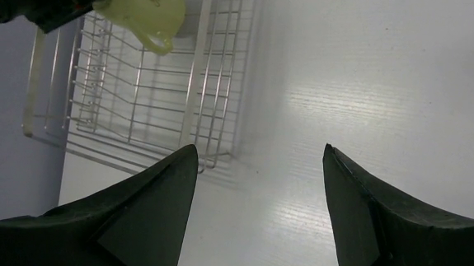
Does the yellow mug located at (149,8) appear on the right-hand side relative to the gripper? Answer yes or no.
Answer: no
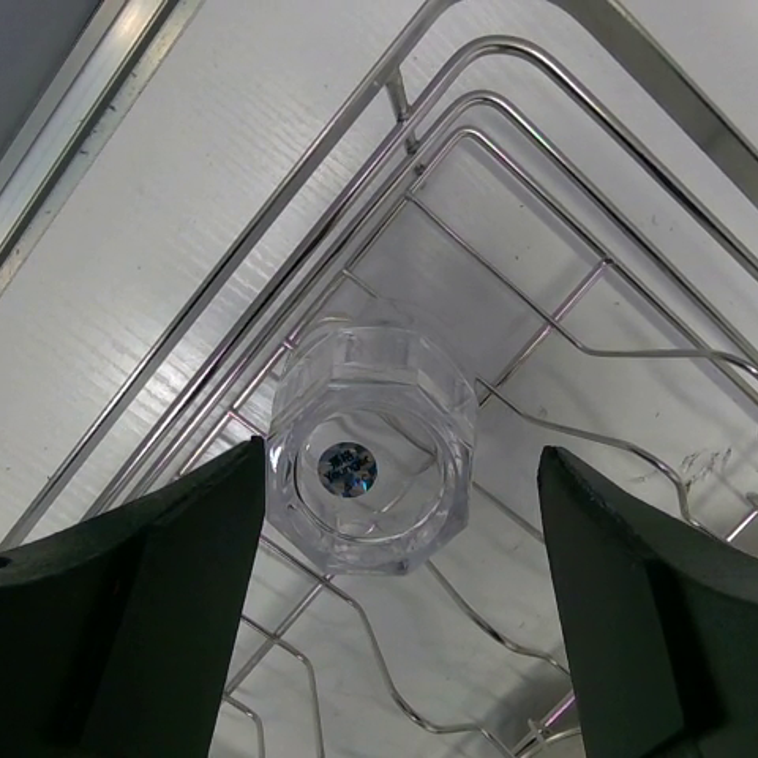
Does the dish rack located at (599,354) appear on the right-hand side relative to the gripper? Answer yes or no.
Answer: yes
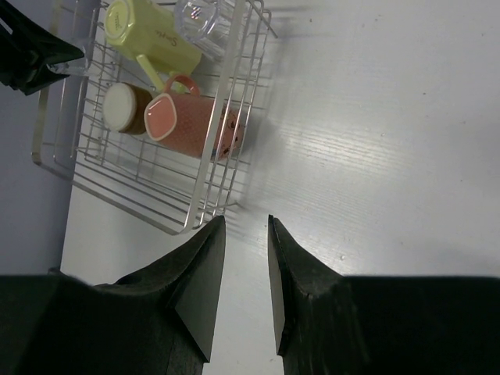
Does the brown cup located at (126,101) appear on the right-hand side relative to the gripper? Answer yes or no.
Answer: no
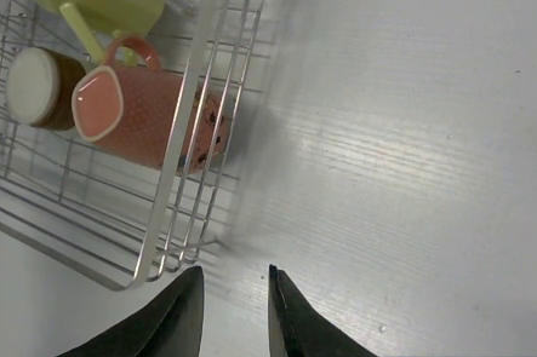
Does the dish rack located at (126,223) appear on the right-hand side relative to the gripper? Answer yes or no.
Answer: no
